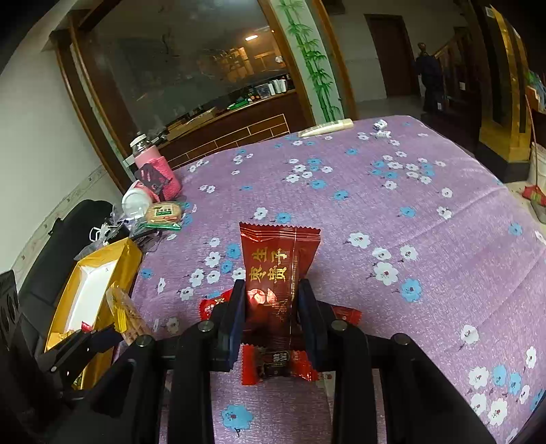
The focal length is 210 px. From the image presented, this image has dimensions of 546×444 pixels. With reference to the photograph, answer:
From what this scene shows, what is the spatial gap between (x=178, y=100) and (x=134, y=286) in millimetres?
1294

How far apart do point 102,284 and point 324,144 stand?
537mm

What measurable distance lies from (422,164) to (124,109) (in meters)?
1.76

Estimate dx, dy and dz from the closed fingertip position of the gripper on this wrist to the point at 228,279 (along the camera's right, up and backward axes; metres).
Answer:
(-0.052, -0.020, -0.104)

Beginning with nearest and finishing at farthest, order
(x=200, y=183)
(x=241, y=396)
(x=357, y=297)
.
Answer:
(x=241, y=396) → (x=357, y=297) → (x=200, y=183)

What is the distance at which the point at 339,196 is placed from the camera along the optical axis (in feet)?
0.92

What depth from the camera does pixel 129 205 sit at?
1.404ft

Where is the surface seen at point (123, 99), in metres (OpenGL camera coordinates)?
(-1.097, 0.955, -1.018)

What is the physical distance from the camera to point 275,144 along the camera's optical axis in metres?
0.49

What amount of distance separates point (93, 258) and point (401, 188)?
582 mm

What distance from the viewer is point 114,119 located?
101.4cm

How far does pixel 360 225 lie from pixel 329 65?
1.16 m

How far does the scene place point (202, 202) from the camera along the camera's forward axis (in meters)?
0.40

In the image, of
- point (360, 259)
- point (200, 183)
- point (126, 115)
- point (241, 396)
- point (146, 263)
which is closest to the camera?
point (241, 396)

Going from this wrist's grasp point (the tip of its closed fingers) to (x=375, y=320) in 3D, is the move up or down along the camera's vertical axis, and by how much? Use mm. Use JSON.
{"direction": "down", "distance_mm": 38}

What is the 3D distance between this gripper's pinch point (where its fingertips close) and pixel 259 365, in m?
0.07

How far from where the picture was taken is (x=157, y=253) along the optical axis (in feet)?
1.04

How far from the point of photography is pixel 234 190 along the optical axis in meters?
0.39

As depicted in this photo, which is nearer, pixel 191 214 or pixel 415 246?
pixel 415 246

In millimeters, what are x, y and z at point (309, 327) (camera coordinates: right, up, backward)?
(16, -41, -82)

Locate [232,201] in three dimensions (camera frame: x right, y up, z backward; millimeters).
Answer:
(-69, 50, -362)

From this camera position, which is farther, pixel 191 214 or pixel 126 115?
pixel 126 115

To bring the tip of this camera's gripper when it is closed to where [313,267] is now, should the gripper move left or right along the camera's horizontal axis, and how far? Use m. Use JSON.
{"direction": "right", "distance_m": 0.041}

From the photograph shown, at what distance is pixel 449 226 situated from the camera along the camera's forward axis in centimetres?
17.2

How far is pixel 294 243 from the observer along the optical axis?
0.12m

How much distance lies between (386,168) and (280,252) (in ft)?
0.88

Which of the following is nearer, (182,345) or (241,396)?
(182,345)
